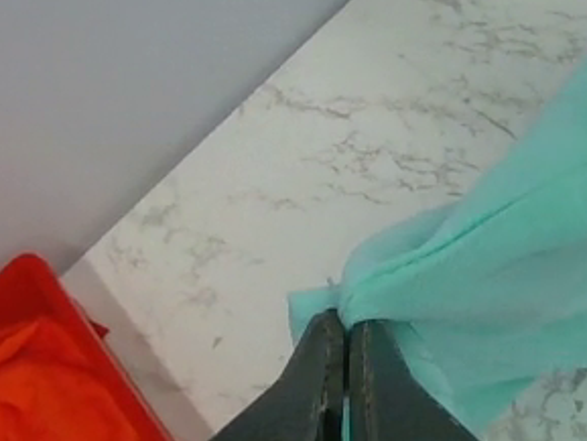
What distance is the surface at (102, 84) from the camera at? 67.3 cm
Distance of the surface at (61, 51) from the lens? 63.1 cm
what is distance of the surface at (23, 171) to the camera 68.0 cm
100 cm — is the surface at (198, 407) closer than that to the camera? True or false? True
